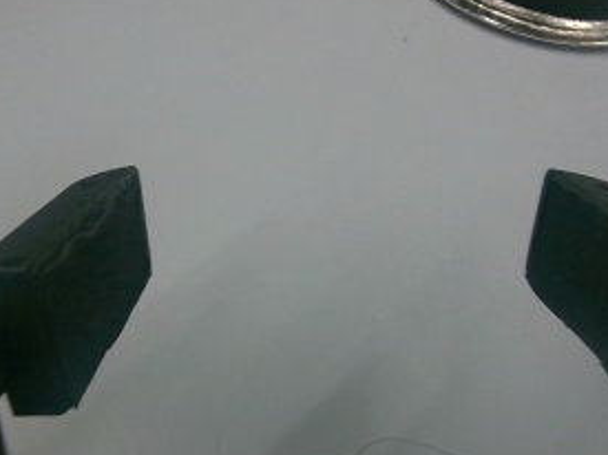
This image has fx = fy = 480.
**How far off is the point at 511,369 from whoever took this picture? (Unit: millimetres) Use a full sentence.**
From the viewpoint of this photo, the point at 511,369 is 143 mm away.

**How far off is the point at 474,80 from whoever took this picture? (Unit: millimetres) Use a full sentence.**
From the viewpoint of this photo, the point at 474,80 is 235 mm away.

**How far off is the point at 228,131 from whoever took this picture? (Unit: millimetres) Use a full sentence.**
From the viewpoint of this photo, the point at 228,131 is 222 mm away.

**How far off is the point at 449,93 from whoever took this picture? (Unit: millimetres) Use a full sentence.**
From the viewpoint of this photo, the point at 449,93 is 229 mm away.

